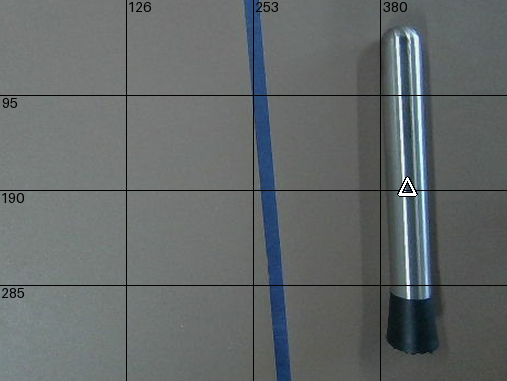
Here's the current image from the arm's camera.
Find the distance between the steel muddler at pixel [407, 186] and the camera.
12.8 inches
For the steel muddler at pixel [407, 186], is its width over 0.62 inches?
yes
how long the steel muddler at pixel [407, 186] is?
8.2 inches
